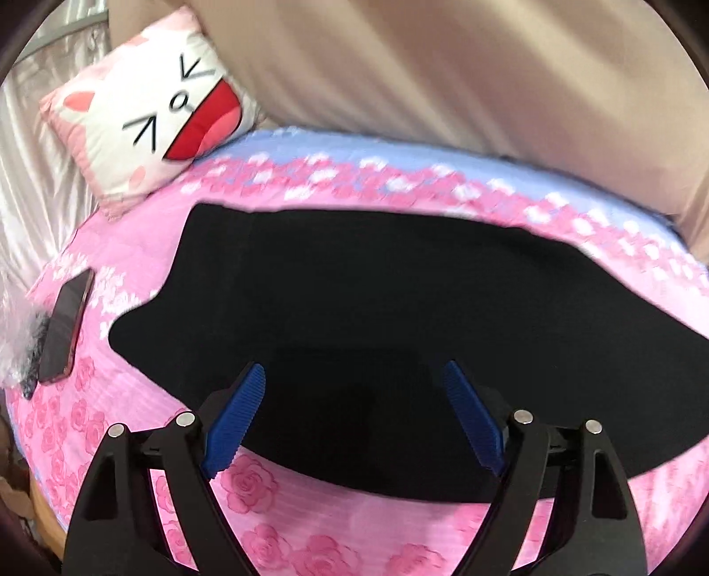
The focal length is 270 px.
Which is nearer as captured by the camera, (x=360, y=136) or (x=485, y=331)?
(x=485, y=331)

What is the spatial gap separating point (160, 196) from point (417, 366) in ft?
1.509

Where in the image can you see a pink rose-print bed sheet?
(275,545)

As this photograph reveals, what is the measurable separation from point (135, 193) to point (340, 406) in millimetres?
476

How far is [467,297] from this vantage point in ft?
0.657

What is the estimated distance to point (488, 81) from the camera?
0.256 m

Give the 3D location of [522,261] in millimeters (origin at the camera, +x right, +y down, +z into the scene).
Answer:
(156, -24, 217)

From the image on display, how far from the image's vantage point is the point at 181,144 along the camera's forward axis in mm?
358

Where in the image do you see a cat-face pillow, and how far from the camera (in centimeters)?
(150, 132), 29.9 centimeters

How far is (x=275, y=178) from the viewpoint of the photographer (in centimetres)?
35.6

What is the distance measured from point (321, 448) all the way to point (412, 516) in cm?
6.9

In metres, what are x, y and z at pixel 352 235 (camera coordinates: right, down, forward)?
(-0.001, -0.048, 0.244)

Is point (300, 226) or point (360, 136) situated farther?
point (360, 136)

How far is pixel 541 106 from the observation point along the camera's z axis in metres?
0.245

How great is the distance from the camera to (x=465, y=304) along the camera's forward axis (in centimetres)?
19.6

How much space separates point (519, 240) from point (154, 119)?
0.541 meters

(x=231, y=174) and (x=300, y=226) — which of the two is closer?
(x=300, y=226)

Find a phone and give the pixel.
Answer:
[66,328]

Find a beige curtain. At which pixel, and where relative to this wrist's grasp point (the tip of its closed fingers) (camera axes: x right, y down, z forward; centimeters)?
(443, 75), offset (12.7, -33.5, 15.2)

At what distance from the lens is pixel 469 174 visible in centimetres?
35.7

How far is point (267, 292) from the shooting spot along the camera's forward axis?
208mm
